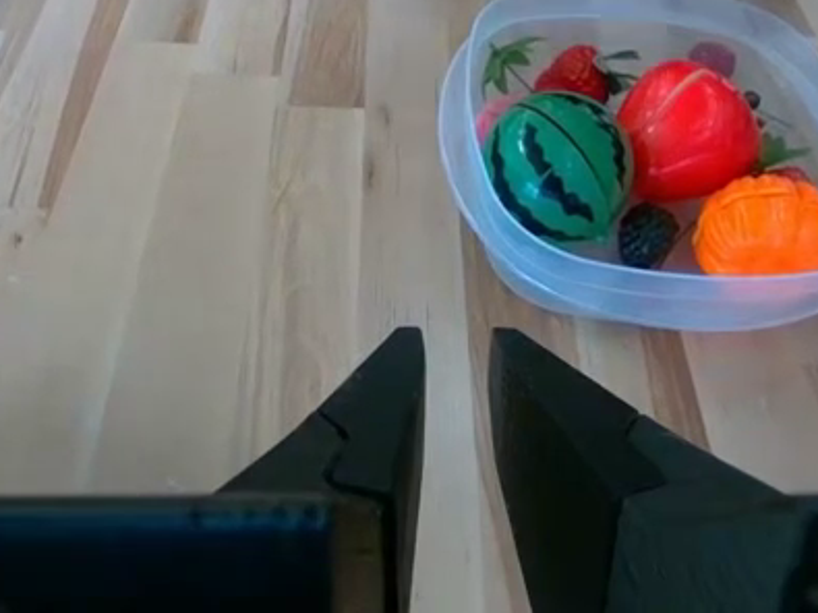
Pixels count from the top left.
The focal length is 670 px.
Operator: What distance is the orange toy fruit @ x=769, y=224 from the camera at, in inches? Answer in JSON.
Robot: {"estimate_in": 9.4}
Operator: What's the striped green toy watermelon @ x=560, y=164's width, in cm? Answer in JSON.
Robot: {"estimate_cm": 5.1}
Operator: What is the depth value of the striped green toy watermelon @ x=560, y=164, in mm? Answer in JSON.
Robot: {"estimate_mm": 234}
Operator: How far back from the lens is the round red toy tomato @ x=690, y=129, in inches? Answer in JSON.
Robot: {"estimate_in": 10.0}
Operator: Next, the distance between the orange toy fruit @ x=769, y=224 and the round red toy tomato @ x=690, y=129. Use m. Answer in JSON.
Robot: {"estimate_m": 0.045}
